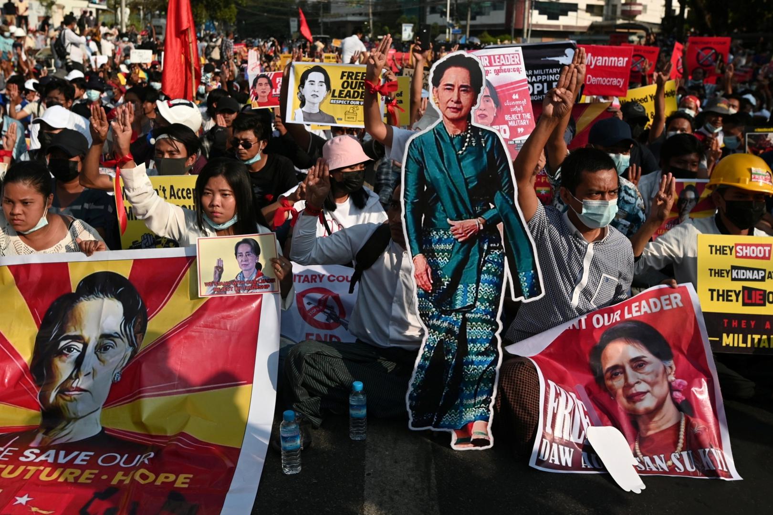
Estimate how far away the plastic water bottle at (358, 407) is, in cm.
404.3
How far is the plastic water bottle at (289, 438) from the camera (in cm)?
365.4
